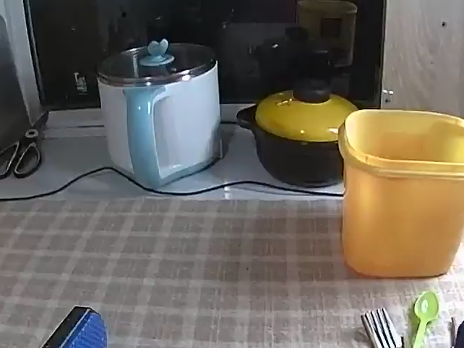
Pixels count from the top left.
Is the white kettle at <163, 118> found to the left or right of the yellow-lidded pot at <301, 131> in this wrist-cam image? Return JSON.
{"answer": "left"}

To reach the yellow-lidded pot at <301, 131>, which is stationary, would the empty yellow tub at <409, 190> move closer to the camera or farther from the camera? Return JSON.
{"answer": "farther"}

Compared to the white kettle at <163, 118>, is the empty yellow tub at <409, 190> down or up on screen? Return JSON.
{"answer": "down"}

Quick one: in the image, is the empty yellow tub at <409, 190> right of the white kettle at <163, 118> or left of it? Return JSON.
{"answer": "right"}

